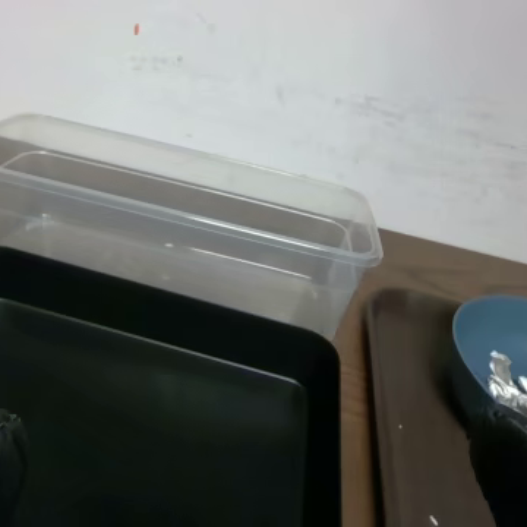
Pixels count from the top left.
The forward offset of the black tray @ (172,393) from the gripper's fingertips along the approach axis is 7 inches.
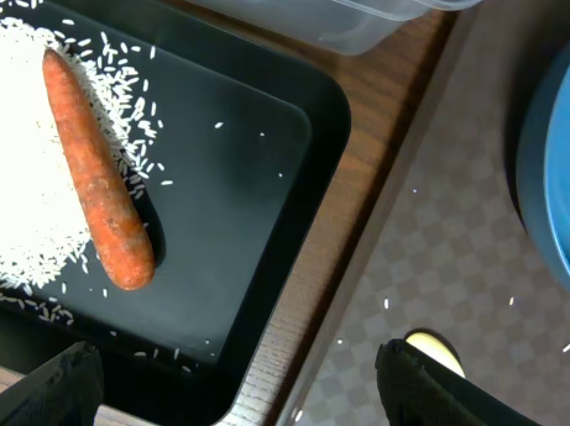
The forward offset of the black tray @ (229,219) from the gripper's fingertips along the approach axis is 5 inches.
